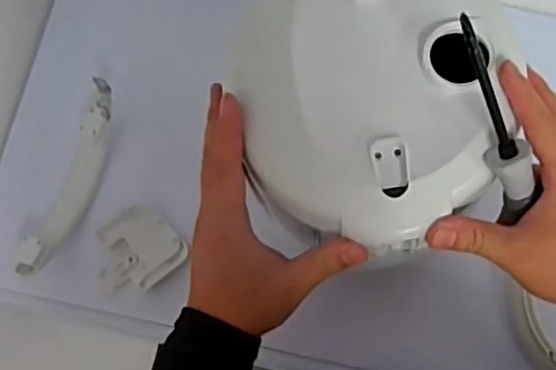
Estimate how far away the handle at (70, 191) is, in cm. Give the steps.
Opposite edges: (107, 81), (22, 275)
Actual size ≈ 19.6 cm
Size in the image = √((107 − 22)² + (275 − 81)²) = 212 px
Focal length ≈ 650 px
Distance from the camera = focal length × actual size ÷ size in the image = 650 × 19.6 ÷ 212 = 60.1 cm
